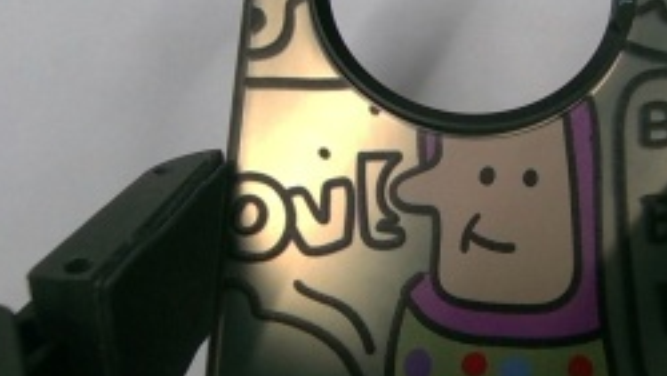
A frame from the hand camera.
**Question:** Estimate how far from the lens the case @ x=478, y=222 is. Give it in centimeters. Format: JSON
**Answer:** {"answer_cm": 8.2}

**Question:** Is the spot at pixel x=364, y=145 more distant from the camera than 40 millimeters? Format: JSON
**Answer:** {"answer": true}

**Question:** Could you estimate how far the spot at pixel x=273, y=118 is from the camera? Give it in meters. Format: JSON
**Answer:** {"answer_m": 0.089}

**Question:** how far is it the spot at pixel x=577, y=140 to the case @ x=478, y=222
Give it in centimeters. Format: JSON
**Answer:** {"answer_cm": 1.9}

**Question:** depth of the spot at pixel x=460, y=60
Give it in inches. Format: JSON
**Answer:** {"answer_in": 6.3}

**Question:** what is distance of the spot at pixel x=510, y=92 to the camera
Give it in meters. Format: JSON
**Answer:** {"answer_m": 0.156}

